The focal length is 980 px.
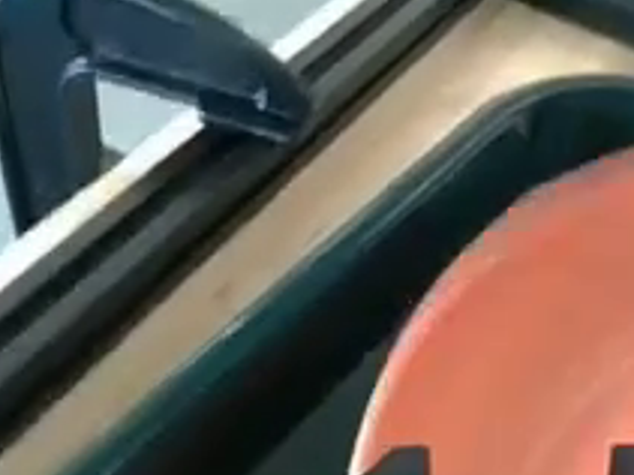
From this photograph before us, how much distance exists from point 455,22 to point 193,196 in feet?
0.425

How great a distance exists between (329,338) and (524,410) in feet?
0.154

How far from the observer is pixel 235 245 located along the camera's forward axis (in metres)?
0.245

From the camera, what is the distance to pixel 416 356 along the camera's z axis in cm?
19.1

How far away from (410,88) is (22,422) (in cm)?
15.6

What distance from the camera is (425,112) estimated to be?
290mm

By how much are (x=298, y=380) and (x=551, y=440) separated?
57 mm

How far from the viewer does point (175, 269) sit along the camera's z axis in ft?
0.779

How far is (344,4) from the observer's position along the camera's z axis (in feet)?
1.039

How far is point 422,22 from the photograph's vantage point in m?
0.319

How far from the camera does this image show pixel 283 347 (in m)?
0.212

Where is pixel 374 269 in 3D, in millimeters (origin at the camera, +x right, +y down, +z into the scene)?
(14, 8, 230)

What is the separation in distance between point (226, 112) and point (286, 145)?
0.058ft

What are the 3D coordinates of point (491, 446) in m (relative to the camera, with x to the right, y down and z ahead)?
(0.037, 0.044, 0.199)

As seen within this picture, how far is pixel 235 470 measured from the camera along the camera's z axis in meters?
0.207

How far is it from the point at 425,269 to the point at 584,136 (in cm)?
7.3

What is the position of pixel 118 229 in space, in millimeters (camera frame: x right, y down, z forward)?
(-46, -1, 239)

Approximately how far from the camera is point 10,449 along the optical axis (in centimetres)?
19.5
